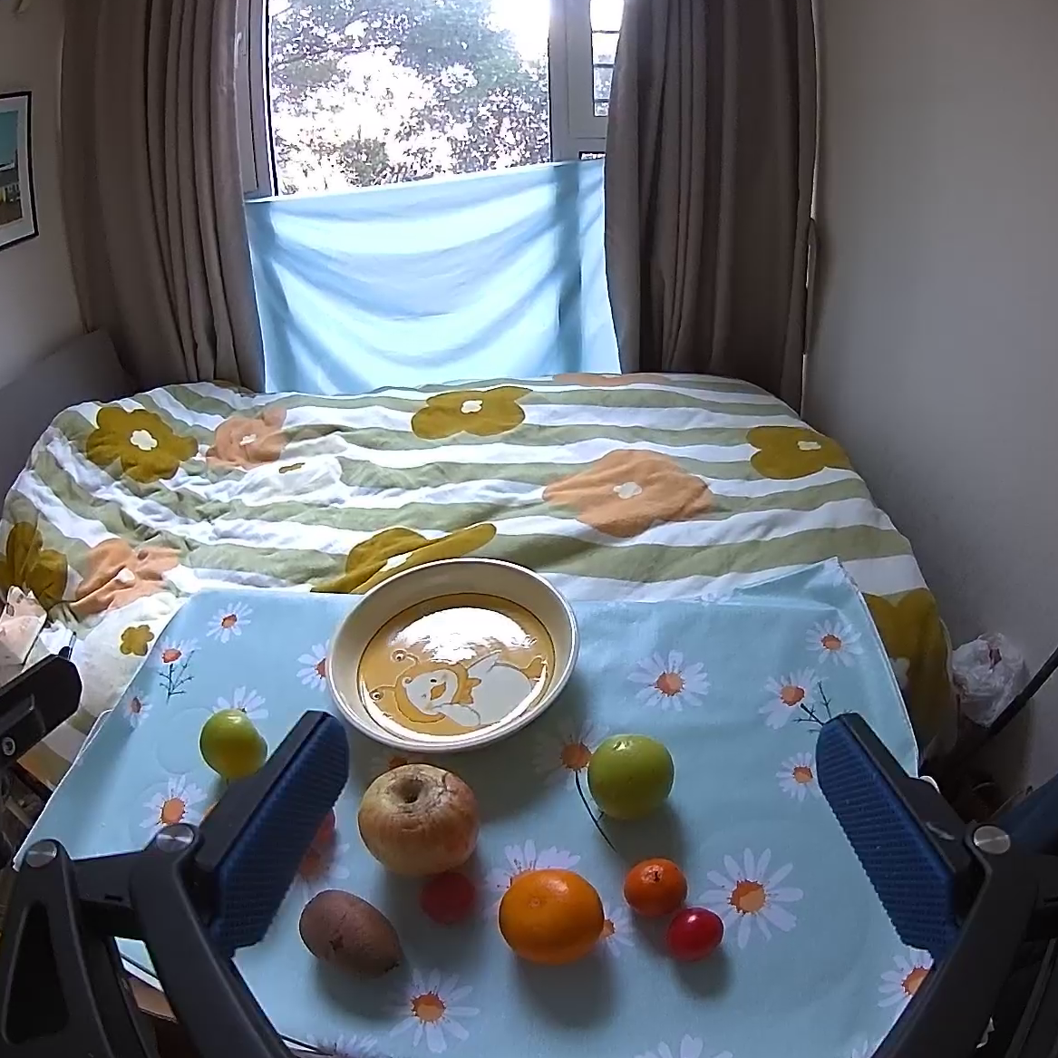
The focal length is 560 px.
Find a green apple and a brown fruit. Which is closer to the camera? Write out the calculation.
Green apple: pixel (629, 771), depth ~ 31.1 cm
Brown fruit: pixel (342, 926), depth ~ 23.8 cm
Depths: 23.8 < 31.1
Closer to the camera: brown fruit
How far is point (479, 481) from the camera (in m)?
0.999
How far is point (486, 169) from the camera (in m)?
1.283
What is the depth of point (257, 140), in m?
1.063
